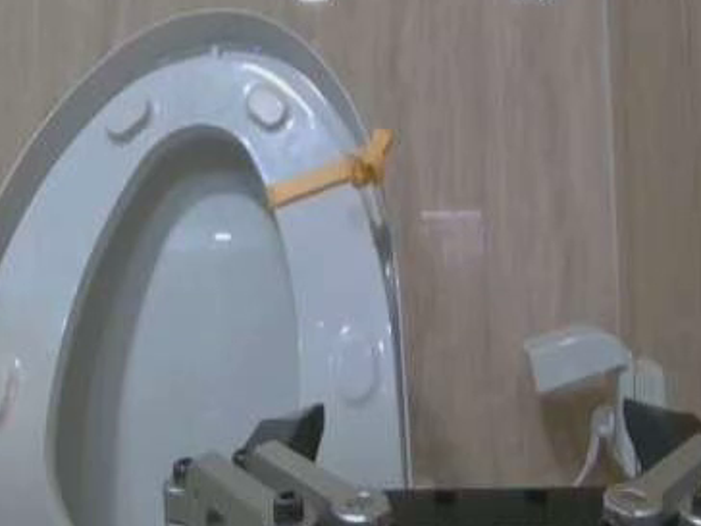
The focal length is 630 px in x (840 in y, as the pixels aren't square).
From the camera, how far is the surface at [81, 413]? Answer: Around 58.1 cm.
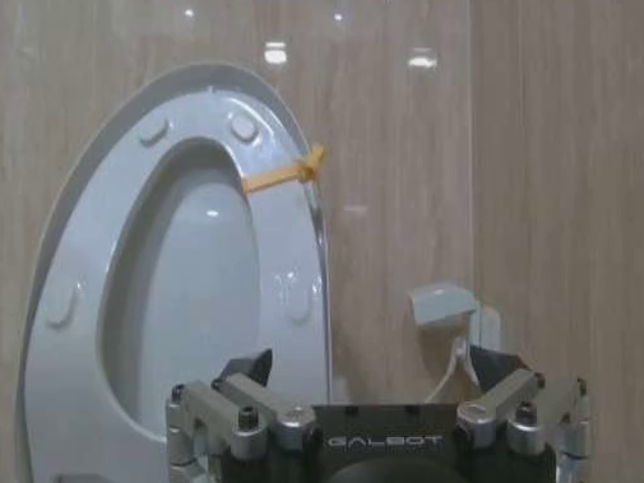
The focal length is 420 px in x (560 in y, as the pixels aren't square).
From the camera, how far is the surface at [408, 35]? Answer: Around 87.7 cm.
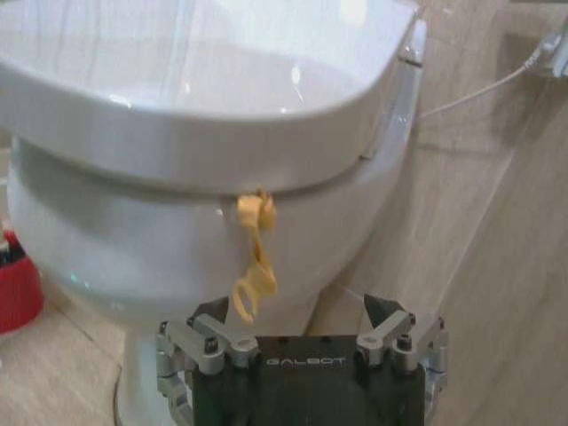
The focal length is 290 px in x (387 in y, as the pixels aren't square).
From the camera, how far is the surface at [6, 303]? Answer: Around 47.2 cm.
